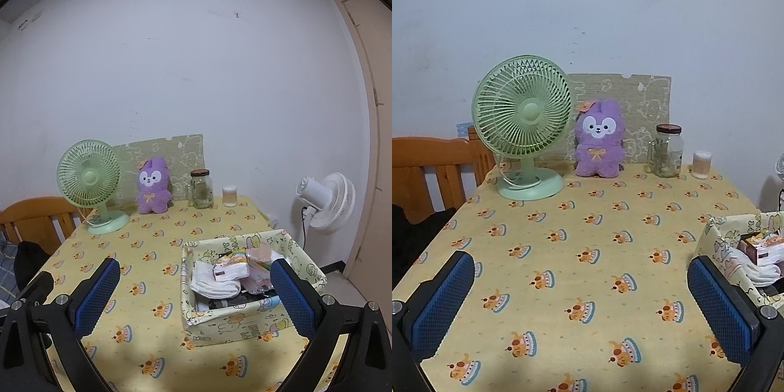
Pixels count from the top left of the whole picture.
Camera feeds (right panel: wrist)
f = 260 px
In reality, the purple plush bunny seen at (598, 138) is 13.4 cm wide.
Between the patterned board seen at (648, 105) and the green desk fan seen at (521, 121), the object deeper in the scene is the patterned board.
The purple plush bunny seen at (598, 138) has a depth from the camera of 68.8 cm.
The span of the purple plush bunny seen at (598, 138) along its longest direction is 22.7 cm.
